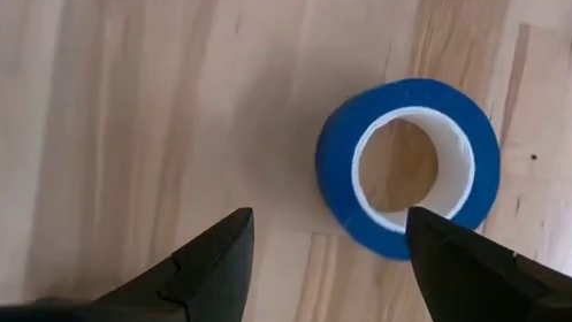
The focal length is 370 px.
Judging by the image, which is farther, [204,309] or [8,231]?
[8,231]

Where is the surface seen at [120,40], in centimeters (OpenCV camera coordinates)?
(-6.2, -4.5, 14.0)

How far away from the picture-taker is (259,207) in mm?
148

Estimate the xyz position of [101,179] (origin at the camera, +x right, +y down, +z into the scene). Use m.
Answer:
(-0.070, 0.007, 0.144)

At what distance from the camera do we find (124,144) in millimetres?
143

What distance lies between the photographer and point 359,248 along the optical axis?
15.2cm

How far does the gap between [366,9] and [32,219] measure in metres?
0.152

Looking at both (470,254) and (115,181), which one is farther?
(115,181)

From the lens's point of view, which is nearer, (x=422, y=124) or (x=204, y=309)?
(x=204, y=309)

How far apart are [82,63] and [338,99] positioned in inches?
3.84

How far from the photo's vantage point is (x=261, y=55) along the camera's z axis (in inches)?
5.61

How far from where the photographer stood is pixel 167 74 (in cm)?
14.2

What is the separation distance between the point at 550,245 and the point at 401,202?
71mm

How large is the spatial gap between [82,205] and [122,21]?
7.1cm

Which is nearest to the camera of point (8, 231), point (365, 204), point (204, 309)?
point (204, 309)

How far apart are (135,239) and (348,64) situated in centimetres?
10.8

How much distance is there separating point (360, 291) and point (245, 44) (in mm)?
110

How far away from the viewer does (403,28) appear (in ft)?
0.472

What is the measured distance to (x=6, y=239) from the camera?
0.475 feet

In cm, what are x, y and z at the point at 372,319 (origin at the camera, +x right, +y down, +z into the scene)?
(3.7, 6.7, 15.5)

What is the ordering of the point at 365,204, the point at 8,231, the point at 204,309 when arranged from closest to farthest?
the point at 204,309 → the point at 365,204 → the point at 8,231

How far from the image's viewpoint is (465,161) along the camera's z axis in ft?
0.411

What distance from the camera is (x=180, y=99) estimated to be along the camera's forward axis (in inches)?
5.62
